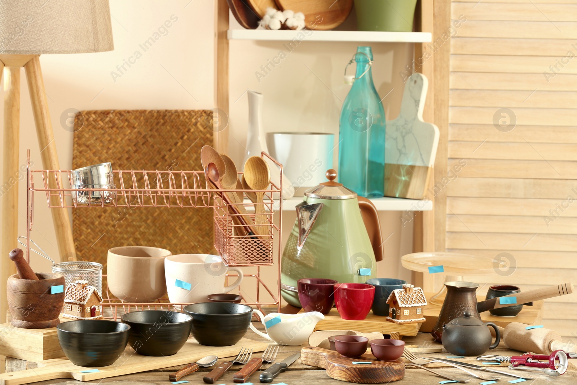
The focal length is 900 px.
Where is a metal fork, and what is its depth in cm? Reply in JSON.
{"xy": [456, 366], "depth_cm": 129.1}
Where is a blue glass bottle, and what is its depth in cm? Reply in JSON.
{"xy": [362, 133], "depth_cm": 184.3}
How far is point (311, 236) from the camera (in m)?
1.533
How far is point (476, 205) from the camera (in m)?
1.917
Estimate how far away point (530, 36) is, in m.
1.876
